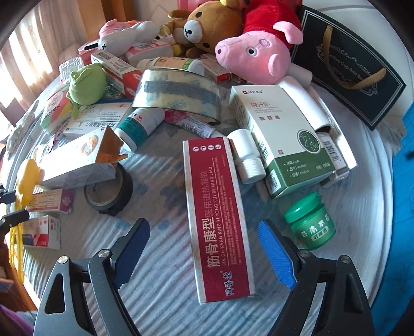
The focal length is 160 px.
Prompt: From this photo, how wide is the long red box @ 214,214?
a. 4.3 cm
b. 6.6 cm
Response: a

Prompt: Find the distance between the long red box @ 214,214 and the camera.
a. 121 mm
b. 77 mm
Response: a

